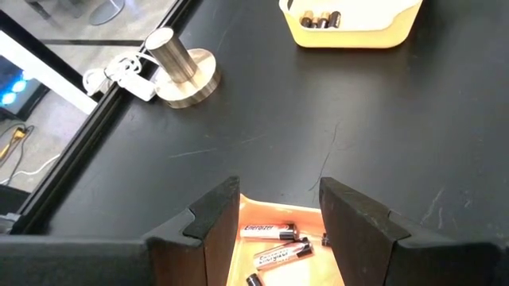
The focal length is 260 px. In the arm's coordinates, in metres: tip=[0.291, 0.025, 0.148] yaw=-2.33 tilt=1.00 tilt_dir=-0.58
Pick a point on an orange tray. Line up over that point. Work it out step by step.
Orange tray: pixel (313, 270)
Where the gripper would land: (316, 263)
Offset right in the image ≈ -0.003 m
Offset up in the image ≈ -0.006 m
Image right, in the arm's axes = (cos(yaw), sin(yaw)) = (cos(-2.33), sin(-2.33)) = (-0.688, -0.725)
Image up, in the arm's axes = (-sin(yaw), cos(yaw)) = (0.725, -0.688)
Move = offset right × image right + offset up × image up = -0.003 × (-0.688, -0.725) + (-0.006) × (0.725, -0.688) = (-0.002, 0.006) m
New position = tip + move = (0.291, 0.025) + (-0.002, 0.006) = (0.289, 0.031) m
Length of the move = √((-0.002)² + 0.006²) = 0.006 m
Lined up to begin with (within 0.02 m)? 0.006 < 0.02, so yes
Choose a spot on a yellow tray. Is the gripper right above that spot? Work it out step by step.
Yellow tray: pixel (386, 34)
Where the gripper would land: (316, 263)
Offset right in the image ≈ 0.128 m
Offset up in the image ≈ 0.259 m
Image right, in the arm's axes = (cos(yaw), sin(yaw)) = (cos(-2.33), sin(-2.33)) = (-0.688, -0.725)
Image up, in the arm's axes = (-sin(yaw), cos(yaw)) = (0.725, -0.688)
Move = offset right × image right + offset up × image up = 0.128 × (-0.688, -0.725) + 0.259 × (0.725, -0.688) = (0.100, -0.271) m
New position = tip + move = (0.291, 0.025) + (0.100, -0.271) = (0.391, -0.246) m
Length of the move = √(0.100² + (-0.271)²) = 0.289 m
Lined up (within 0.02 m)? 0.289 ≥ 0.02, so no
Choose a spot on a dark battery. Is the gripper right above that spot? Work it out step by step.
Dark battery: pixel (335, 19)
Where the gripper would land: (316, 263)
Offset right in the image ≈ 0.076 m
Offset up in the image ≈ 0.327 m
Image right, in the arm's axes = (cos(yaw), sin(yaw)) = (cos(-2.33), sin(-2.33)) = (-0.688, -0.725)
Image up, in the arm's axes = (-sin(yaw), cos(yaw)) = (0.725, -0.688)
Move = offset right × image right + offset up × image up = 0.076 × (-0.688, -0.725) + 0.327 × (0.725, -0.688) = (0.185, -0.280) m
New position = tip + move = (0.291, 0.025) + (0.185, -0.280) = (0.476, -0.255) m
Length of the move = √(0.185² + (-0.280)²) = 0.336 m
Lined up (within 0.02 m)? 0.336 ≥ 0.02, so no
